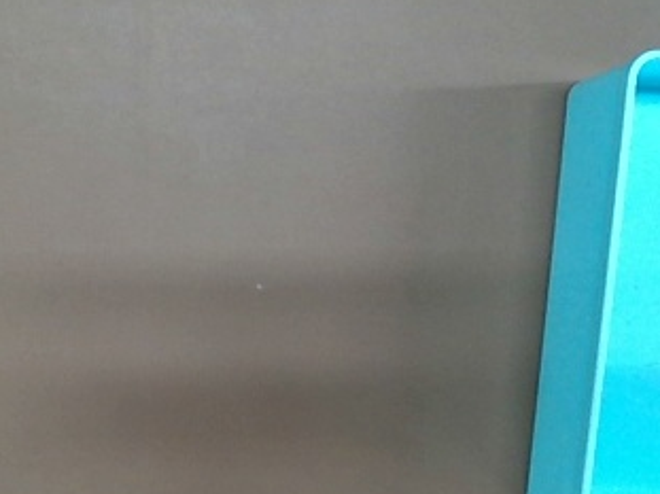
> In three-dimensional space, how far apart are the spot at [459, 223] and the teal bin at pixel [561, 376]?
Somewhere around 11.6 cm.
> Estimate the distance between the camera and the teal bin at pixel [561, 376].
Maybe 54.0 cm.
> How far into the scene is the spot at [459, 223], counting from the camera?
It's roughly 56.5 cm from the lens.
